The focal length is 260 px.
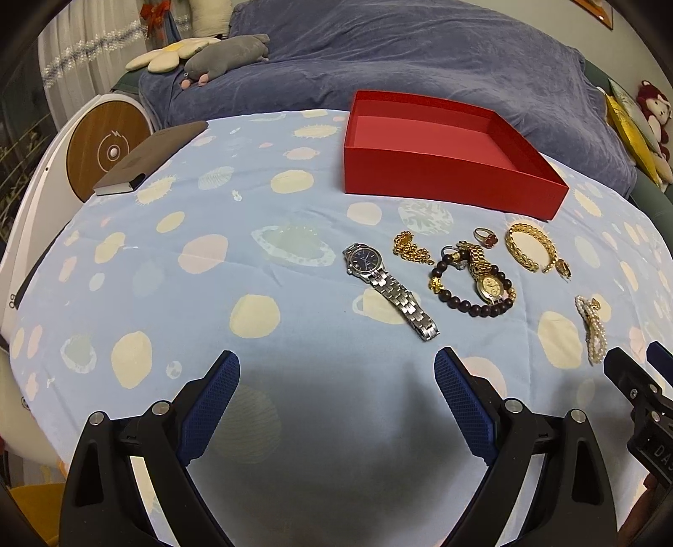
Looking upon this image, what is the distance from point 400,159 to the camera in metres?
0.199

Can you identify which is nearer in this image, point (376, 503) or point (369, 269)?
point (376, 503)

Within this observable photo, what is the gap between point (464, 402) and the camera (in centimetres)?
7.9

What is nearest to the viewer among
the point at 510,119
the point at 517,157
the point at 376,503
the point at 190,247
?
the point at 376,503

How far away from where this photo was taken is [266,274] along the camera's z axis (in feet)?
0.601

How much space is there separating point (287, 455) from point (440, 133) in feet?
1.414

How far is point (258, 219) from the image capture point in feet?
0.716

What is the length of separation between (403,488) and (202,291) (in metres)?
0.184

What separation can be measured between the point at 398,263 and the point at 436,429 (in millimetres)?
117

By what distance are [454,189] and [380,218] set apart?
0.080 metres

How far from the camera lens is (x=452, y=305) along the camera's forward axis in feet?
0.535

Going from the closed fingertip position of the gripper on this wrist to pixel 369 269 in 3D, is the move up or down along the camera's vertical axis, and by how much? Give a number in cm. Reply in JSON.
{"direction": "up", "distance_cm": 4.4}

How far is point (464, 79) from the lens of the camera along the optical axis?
65.0 centimetres

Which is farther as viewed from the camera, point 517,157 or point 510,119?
point 510,119

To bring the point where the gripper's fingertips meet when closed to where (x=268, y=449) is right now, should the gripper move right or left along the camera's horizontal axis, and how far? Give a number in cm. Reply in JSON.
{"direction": "left", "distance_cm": 3.7}

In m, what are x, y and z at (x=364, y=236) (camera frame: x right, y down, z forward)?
(0.021, -0.037, 0.203)

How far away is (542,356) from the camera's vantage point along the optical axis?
0.138m

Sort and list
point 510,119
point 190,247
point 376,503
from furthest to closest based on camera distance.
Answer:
1. point 510,119
2. point 190,247
3. point 376,503

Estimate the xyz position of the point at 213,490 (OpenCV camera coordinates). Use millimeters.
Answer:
(-70, 116, 98)

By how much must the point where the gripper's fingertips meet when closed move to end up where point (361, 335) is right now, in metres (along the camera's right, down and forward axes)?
(0.014, -0.003, 0.025)

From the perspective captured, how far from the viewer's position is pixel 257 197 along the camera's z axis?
0.238 m

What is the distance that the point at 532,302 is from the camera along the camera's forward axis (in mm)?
164

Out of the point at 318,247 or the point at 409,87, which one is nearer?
the point at 318,247

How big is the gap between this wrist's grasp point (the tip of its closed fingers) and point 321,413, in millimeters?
37

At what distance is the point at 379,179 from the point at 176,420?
0.740 feet

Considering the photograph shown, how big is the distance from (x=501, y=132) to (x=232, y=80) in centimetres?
93.8

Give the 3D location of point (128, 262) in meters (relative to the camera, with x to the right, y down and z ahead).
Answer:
(-0.208, -0.020, 0.197)
